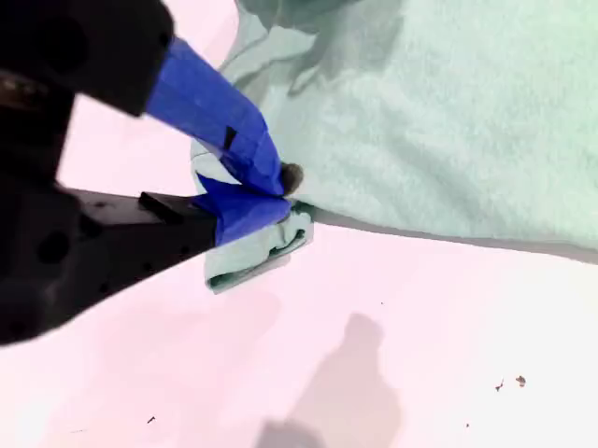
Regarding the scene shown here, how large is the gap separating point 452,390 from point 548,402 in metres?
0.026

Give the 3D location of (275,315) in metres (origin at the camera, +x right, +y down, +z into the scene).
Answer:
(-0.012, 0.038, 0.164)

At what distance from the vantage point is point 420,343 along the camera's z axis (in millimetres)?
127

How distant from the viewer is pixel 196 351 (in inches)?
7.26

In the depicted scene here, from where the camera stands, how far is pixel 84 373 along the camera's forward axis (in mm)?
229

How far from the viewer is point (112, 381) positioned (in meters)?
0.214

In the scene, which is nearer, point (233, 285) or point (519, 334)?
point (519, 334)

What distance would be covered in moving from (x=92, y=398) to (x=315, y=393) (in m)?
0.156

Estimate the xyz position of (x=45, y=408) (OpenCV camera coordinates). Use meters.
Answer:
(-0.168, 0.118, 0.239)

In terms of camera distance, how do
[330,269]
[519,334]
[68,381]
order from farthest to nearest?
[68,381] → [330,269] → [519,334]

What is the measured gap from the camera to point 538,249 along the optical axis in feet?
0.376

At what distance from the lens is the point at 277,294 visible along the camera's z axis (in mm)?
166

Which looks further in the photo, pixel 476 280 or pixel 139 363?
pixel 139 363

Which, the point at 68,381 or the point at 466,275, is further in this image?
the point at 68,381

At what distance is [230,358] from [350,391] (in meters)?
0.062

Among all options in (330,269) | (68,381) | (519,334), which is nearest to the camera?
(519,334)

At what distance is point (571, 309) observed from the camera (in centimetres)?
10.7

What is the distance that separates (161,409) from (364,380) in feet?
0.375

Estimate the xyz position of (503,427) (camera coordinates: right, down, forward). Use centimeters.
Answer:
(5.9, 5.9, 10.7)

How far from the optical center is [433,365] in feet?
0.402

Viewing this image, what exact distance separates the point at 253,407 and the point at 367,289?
0.234 ft

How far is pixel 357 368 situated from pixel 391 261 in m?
0.042

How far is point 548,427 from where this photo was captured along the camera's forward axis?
10.2 centimetres
